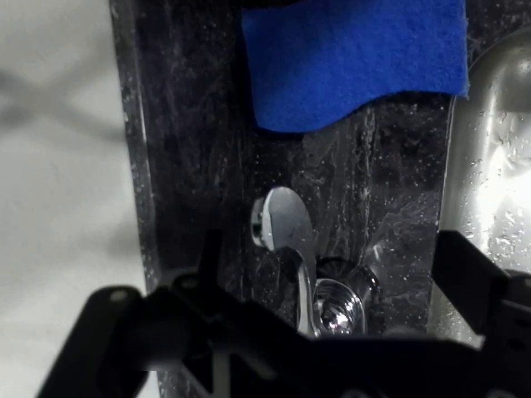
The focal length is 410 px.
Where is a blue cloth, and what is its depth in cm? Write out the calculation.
Location: (353, 60)
Opposite edges: (248, 66), (467, 66)
Span in the image = 467 − 248 = 219 px
Physical span ≈ 11.2 cm
Distance from the camera = focal length × physical span / span in the image = 410 × 11.2 / 219 = 21.0 cm
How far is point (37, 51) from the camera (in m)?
0.145
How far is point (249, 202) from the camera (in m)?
0.285
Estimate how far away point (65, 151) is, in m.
0.162
